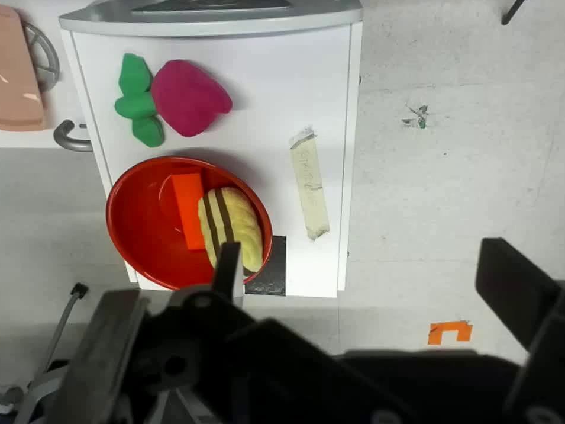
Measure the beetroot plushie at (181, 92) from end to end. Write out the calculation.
True size ≈ 6.0 cm
Opposite edges: (159, 70), (212, 122)
Size in the image = √((212 - 159)² + (122 - 70)²) = 74 px
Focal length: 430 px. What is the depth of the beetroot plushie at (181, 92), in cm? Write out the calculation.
Depth = focal length · true size / size in the image = 430 · 6.0 / 74 = 34.9 cm
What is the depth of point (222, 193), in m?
0.408
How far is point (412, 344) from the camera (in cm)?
162.0
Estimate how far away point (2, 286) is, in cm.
172.0
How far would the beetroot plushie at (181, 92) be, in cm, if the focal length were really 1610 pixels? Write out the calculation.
Depth = focal length · true size / size in the image = 1610 · 6.0 / 74 = 130.5 cm
